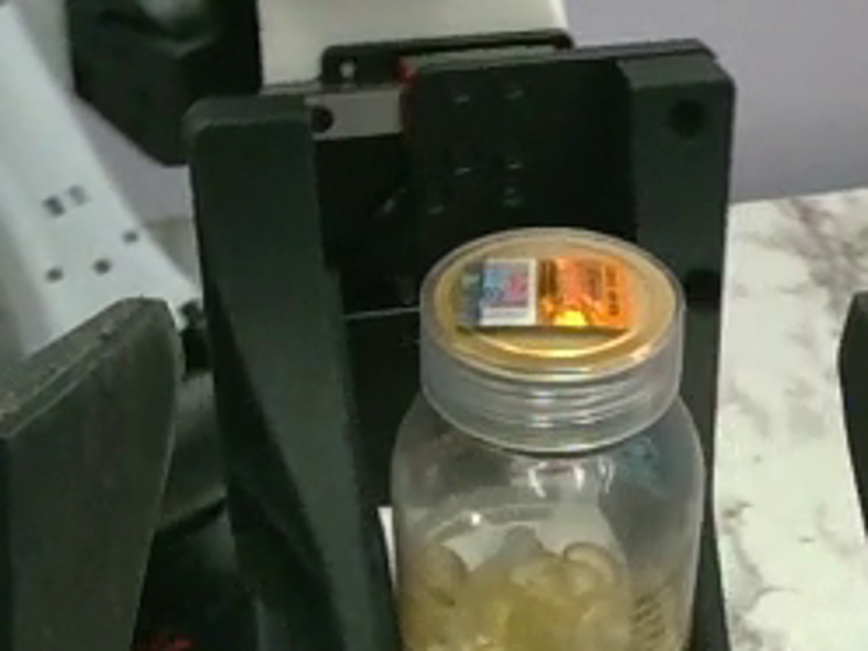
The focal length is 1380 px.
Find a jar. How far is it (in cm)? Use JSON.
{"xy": [547, 474], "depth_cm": 19.5}
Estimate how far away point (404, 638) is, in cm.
22.5
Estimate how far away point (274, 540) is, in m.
0.251
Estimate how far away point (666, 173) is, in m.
0.258
